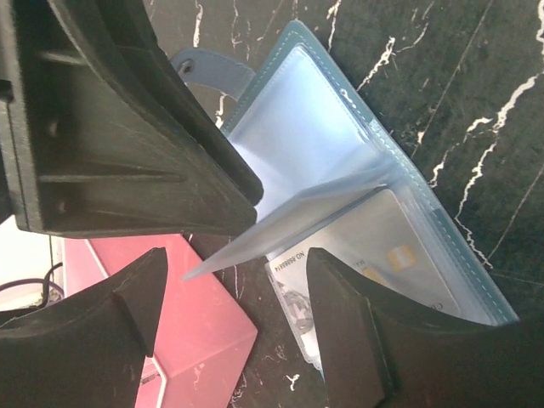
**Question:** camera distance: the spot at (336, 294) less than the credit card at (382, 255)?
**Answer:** yes

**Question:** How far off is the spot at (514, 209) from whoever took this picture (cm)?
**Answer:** 13.0 cm

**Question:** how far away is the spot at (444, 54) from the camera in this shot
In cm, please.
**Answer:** 13.6 cm

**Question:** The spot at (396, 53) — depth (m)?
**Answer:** 0.147 m

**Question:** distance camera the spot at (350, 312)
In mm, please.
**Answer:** 92 mm

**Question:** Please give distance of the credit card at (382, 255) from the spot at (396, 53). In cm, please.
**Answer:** 8.4 cm

